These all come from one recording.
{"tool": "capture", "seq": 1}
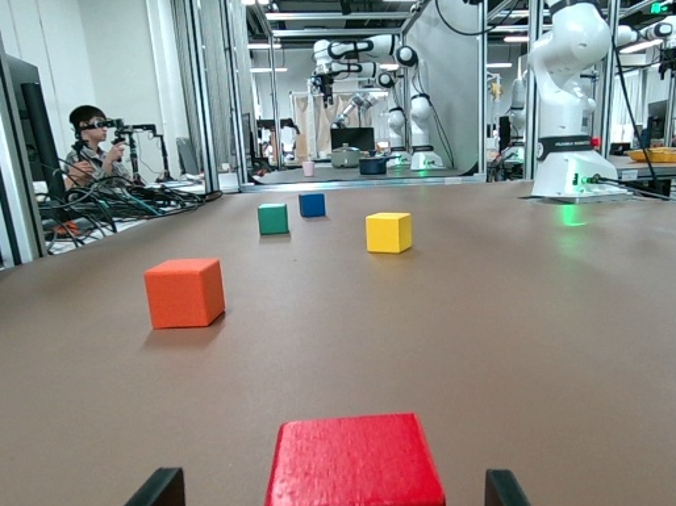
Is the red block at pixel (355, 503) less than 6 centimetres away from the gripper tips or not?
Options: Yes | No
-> Yes
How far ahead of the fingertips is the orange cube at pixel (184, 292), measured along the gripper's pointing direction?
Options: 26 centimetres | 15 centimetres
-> 26 centimetres
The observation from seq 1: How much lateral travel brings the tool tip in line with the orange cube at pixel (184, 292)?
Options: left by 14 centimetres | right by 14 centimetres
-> left by 14 centimetres
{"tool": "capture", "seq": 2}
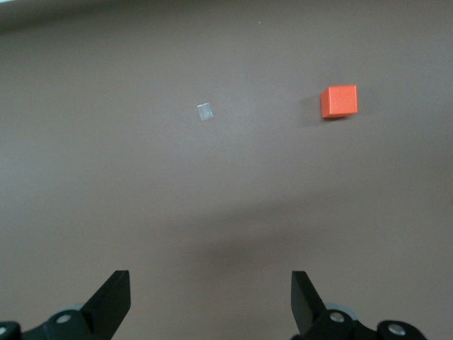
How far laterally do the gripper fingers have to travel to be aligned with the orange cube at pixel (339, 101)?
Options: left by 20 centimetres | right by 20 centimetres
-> right by 20 centimetres
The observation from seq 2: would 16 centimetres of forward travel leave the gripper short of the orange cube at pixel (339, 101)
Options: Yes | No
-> Yes
